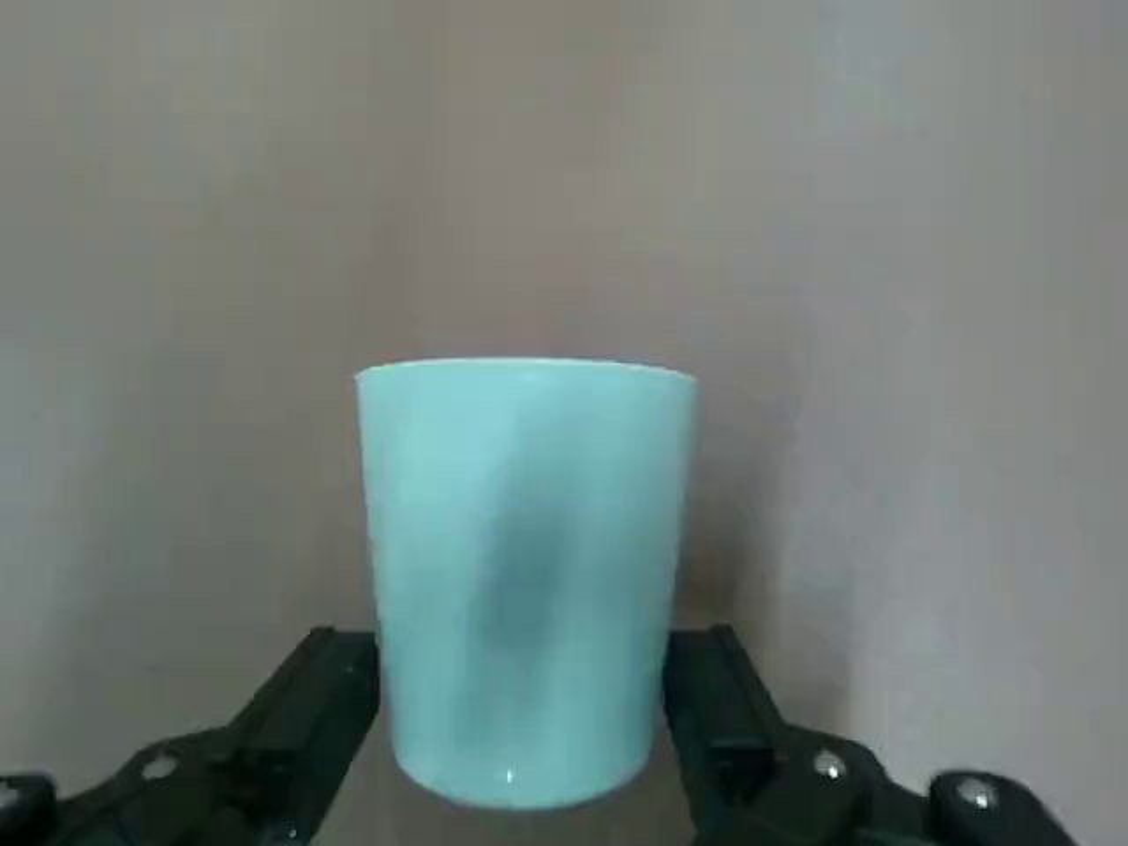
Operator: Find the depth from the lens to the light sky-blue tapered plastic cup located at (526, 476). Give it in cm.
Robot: It's about 11.8cm away.
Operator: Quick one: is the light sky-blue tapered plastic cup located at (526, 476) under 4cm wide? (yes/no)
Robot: No
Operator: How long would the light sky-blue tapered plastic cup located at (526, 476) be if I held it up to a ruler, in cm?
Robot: It comes to about 8.2cm.
